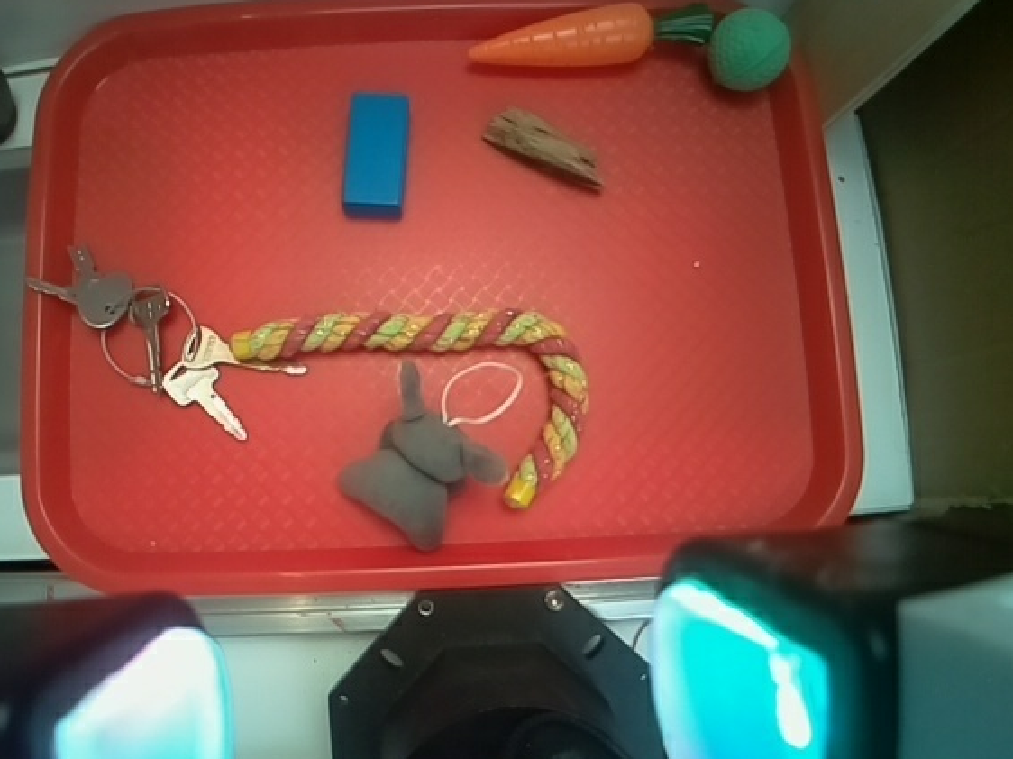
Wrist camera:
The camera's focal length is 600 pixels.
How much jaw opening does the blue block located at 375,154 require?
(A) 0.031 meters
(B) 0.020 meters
A
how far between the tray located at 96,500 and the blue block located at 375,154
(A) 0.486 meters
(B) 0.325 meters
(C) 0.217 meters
C
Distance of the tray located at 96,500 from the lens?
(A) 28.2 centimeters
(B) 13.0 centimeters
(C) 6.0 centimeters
A
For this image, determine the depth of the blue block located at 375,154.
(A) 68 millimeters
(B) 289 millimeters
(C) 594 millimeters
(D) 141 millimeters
B
